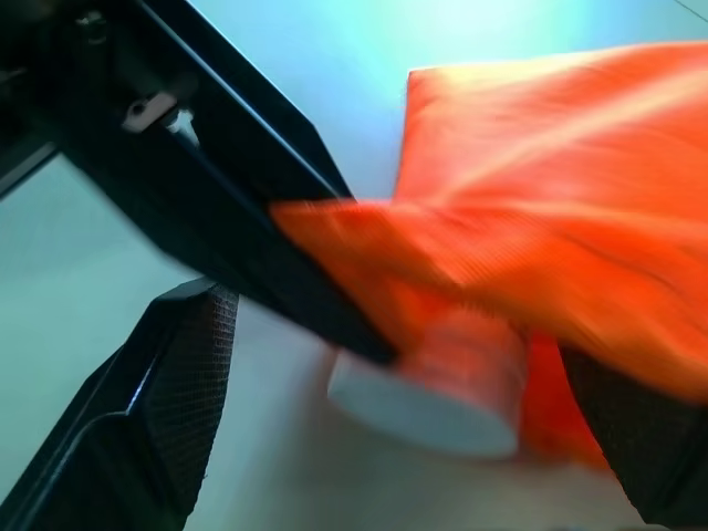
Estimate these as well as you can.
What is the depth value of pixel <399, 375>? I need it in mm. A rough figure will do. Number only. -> 78
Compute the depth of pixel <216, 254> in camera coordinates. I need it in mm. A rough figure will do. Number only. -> 66
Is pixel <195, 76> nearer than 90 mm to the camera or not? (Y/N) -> Y
